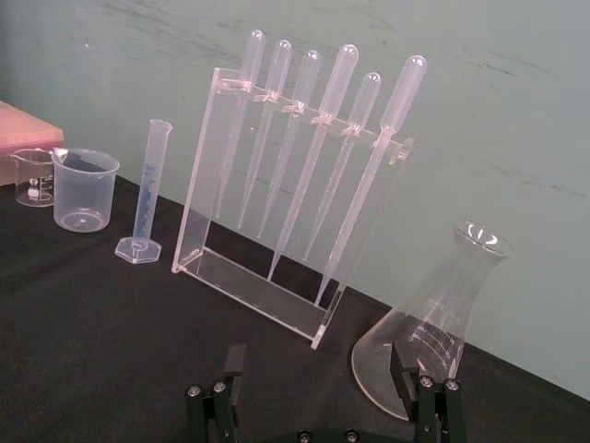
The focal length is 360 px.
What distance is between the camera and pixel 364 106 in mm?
261

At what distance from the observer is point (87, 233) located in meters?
0.36

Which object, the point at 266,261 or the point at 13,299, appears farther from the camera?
the point at 266,261

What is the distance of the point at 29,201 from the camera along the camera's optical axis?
363mm

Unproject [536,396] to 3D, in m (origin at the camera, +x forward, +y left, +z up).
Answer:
(0.361, -0.239, -0.170)

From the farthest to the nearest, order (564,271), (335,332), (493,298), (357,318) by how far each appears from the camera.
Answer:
(493,298) → (564,271) → (357,318) → (335,332)

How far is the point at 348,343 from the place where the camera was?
1.110ft

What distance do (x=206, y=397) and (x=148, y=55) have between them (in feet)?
2.42

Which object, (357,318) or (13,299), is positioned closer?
(13,299)

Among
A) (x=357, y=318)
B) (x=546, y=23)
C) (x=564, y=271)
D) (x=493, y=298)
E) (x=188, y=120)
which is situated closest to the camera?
(x=357, y=318)

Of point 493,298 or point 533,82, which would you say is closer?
point 533,82

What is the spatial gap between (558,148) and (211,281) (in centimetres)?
52.2

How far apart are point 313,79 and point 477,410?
31.3cm

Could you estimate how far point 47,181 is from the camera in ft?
1.19

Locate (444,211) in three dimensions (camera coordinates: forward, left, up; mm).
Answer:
(607, -245, 26)

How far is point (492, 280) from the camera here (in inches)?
24.13

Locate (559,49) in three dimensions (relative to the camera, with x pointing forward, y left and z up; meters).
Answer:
(0.487, -0.353, 0.241)

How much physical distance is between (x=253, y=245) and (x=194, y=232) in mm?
96

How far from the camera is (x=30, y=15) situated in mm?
765

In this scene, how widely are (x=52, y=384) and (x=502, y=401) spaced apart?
36.9 cm

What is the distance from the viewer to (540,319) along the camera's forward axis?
0.61 m

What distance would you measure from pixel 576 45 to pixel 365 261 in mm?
442

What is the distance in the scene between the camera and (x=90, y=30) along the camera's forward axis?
0.73 m
